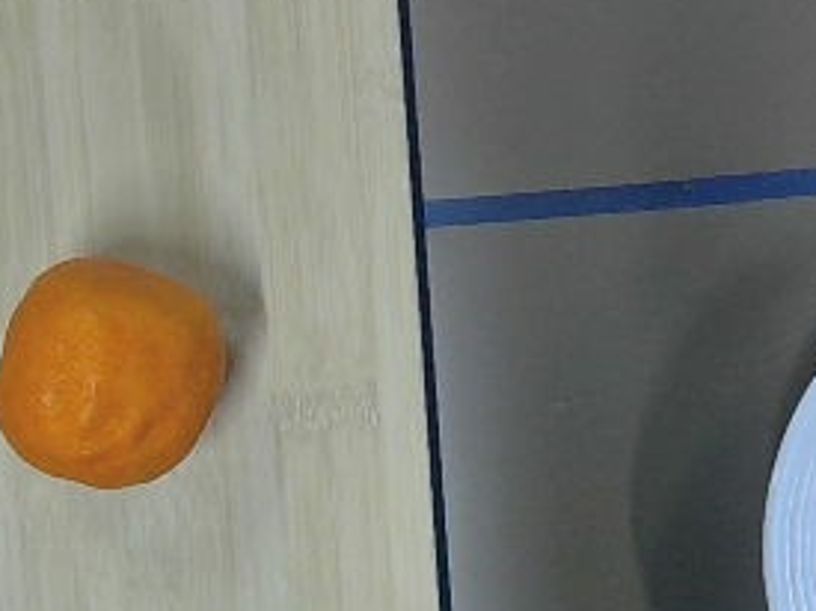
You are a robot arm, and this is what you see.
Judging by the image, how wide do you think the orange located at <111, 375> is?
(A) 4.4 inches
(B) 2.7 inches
(B)
